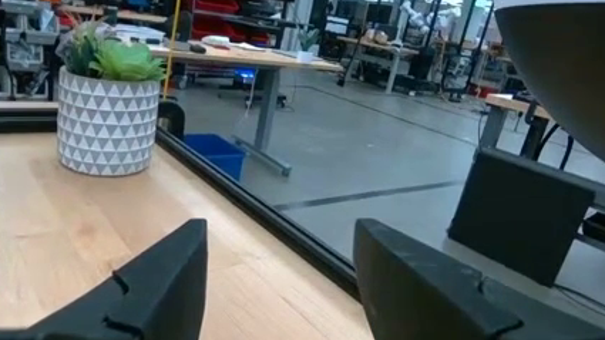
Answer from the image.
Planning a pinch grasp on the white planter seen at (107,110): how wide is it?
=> 12.4 cm.
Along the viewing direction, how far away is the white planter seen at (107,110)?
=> 56.3 cm.
